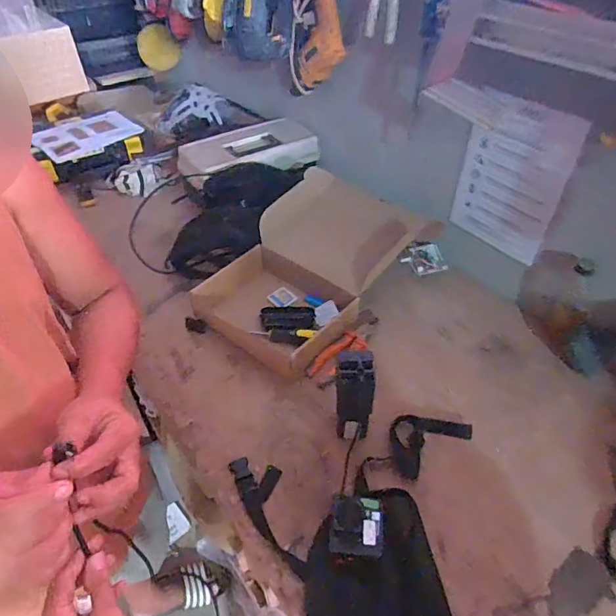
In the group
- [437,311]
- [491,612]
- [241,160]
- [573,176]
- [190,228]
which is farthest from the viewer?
[241,160]

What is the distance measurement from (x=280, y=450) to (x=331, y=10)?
0.96 metres

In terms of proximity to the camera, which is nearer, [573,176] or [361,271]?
[573,176]

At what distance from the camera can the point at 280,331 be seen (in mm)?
950

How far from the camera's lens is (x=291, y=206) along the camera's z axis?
1071mm

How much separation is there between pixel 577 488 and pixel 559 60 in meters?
0.66

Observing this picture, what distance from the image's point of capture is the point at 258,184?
4.078ft

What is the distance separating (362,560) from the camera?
62.1cm

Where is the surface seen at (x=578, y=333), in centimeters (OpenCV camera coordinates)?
(52.8, 4.9, 91.7)

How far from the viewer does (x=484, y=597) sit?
0.60 meters

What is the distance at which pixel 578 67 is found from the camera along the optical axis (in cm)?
71.4

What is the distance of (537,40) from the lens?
0.73 meters

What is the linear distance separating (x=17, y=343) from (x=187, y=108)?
1.17 meters

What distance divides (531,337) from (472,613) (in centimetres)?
54.0

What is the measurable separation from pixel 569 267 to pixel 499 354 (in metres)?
0.21

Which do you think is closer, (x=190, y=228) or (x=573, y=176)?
(x=573, y=176)

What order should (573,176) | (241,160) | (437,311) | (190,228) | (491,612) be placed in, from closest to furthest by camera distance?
1. (491,612)
2. (573,176)
3. (437,311)
4. (190,228)
5. (241,160)

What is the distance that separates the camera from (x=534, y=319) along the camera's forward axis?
99.4 centimetres

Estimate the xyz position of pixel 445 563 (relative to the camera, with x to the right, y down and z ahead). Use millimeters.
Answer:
(185, 344, 633)

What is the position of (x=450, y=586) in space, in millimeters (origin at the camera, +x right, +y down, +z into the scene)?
(183, 360, 606)

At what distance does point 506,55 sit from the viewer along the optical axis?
2.512 ft

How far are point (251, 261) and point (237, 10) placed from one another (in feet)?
2.14

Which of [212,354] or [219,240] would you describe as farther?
[219,240]
